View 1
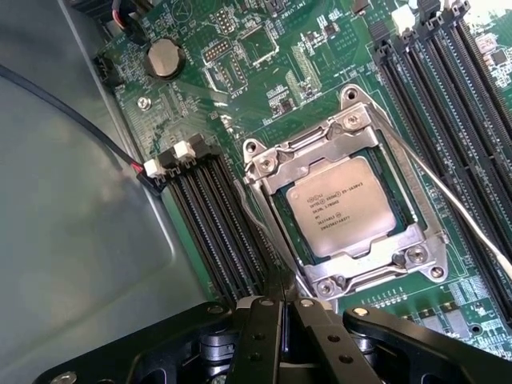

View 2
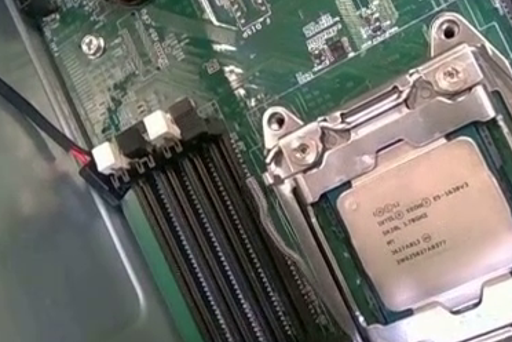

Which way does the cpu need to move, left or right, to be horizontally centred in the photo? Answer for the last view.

left

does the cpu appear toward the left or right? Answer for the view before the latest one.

right

